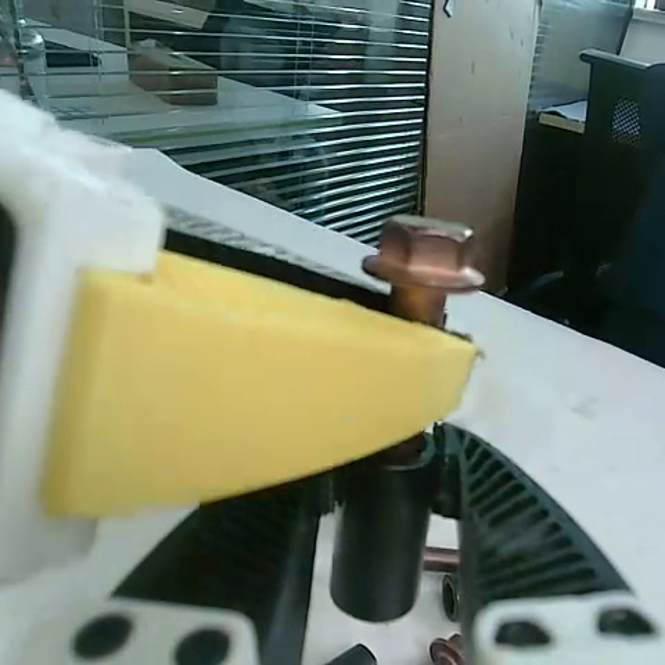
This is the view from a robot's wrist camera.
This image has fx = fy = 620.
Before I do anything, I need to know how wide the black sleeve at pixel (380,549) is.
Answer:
I'd estimate 1.7 cm.
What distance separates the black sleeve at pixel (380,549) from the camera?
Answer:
Maybe 11.7 cm.
